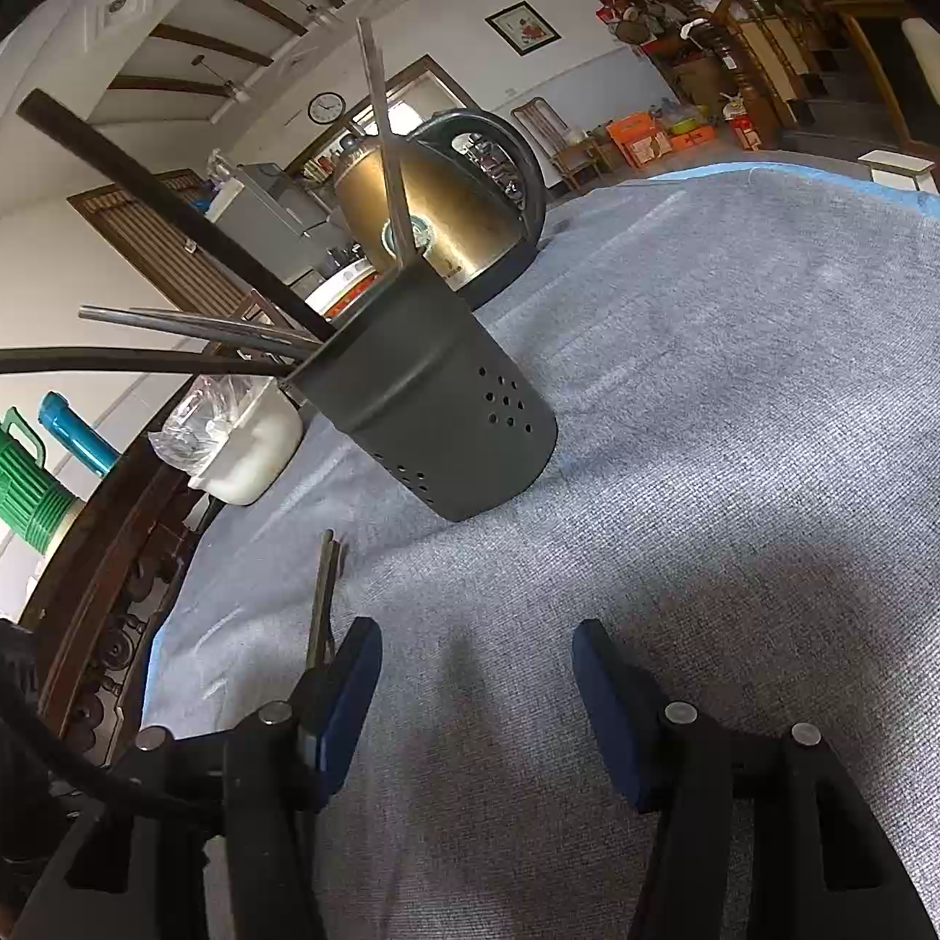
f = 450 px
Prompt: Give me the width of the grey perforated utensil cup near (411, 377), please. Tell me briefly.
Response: About 6.8 centimetres across.

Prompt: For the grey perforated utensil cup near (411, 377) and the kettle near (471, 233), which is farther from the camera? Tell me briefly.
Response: I'd go with the kettle.

